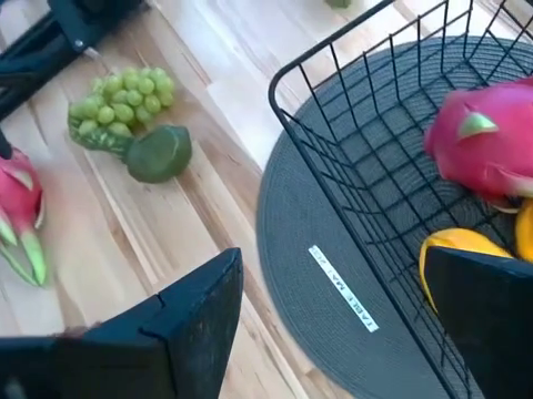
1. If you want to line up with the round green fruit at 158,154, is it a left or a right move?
Should be left.
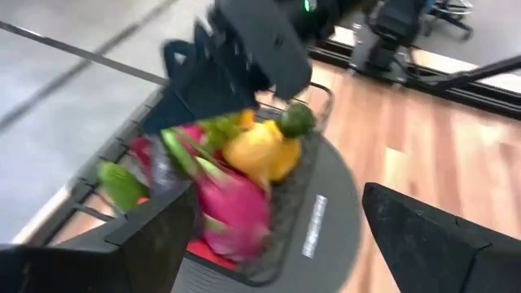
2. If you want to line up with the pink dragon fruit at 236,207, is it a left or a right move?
Should be left.
